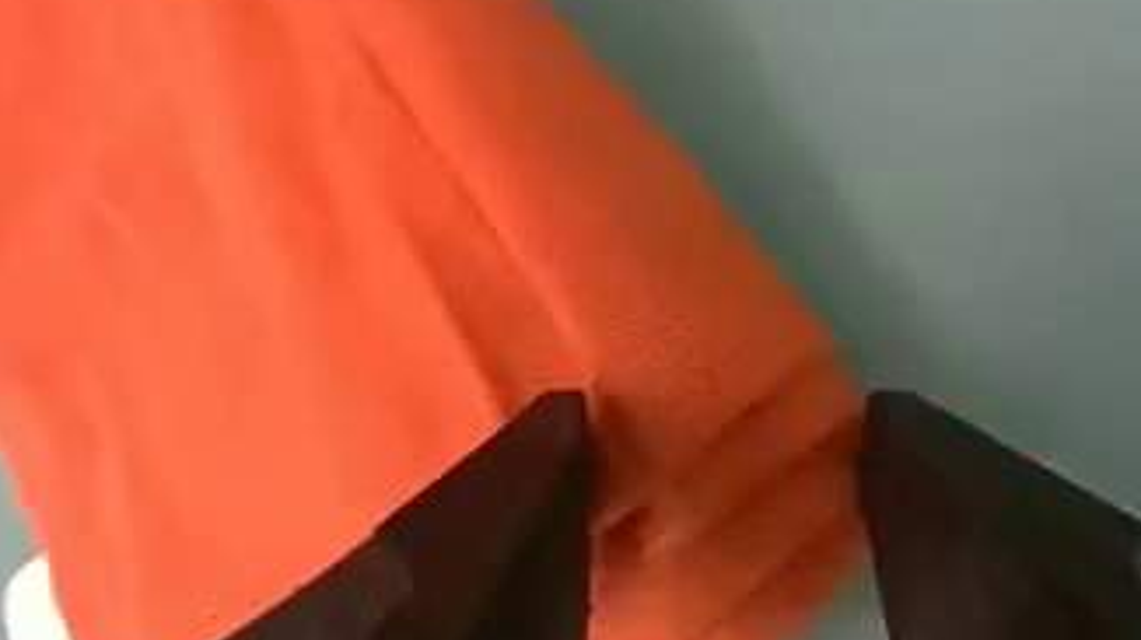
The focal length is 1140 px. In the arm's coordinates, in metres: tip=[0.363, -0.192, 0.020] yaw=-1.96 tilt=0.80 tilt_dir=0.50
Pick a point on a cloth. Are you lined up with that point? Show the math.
Cloth: pixel (316, 218)
Going straight down, the gripper lands at: (723, 448)
Offset right in the picture ~ -0.060 m
Offset up in the picture ~ 0.028 m
Picture right, in the arm's axes = (cos(yaw), sin(yaw)) = (cos(-1.96), sin(-1.96)) = (-0.379, -0.925)
Picture up, in the arm's axes = (-sin(yaw), cos(yaw)) = (0.925, -0.379)
Move = offset right * picture right + offset up * picture up = -0.060 * (-0.379, -0.925) + 0.028 * (0.925, -0.379) = (0.049, 0.045) m
Goal = tip + move = (0.363, -0.192) + (0.049, 0.045) = (0.412, -0.147) m
Length of the move = sqrt(0.049**2 + 0.045**2) = 0.067 m
Lined up (within 0.02 m)? 0.067 >= 0.02, so no
